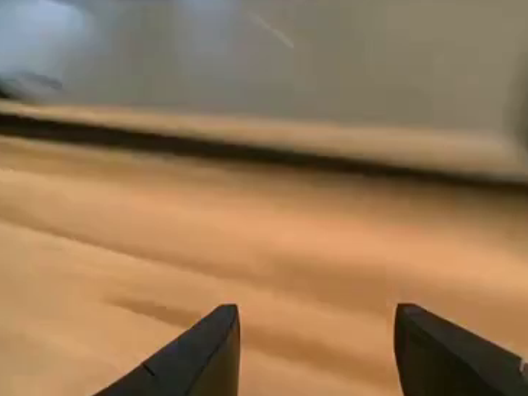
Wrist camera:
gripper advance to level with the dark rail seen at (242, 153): 316 mm.
